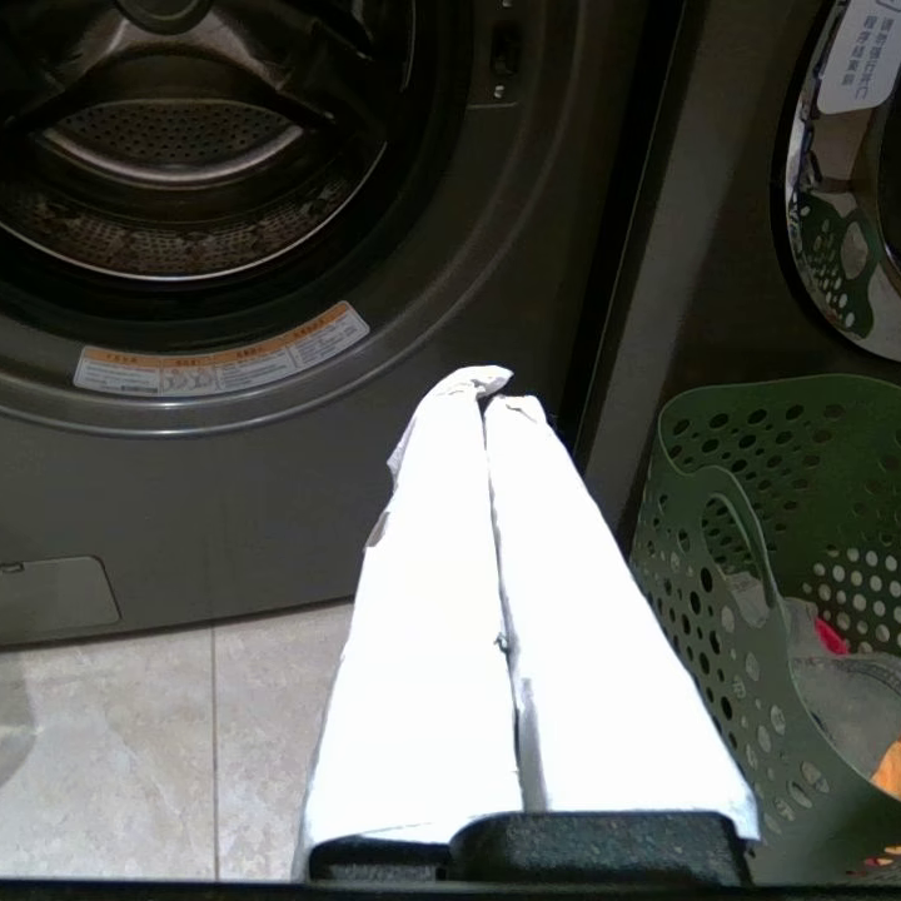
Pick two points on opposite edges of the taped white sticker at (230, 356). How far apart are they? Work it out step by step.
Actual size ≈ 24.1 cm
Endpoints: (76, 384), (368, 332)
Apparent size = sqrt((368 - 76)^2 + (384 - 332)^2) = 297 px
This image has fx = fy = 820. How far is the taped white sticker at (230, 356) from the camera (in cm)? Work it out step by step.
Depth = focal length * actual size / apparent size = 820 * 24.1 / 297 = 66.5 cm
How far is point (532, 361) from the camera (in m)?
0.722
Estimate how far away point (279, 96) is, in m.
1.059
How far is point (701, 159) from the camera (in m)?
0.604
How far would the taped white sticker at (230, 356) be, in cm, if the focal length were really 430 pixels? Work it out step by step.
Depth = focal length * actual size / apparent size = 430 * 24.1 / 297 = 34.9 cm
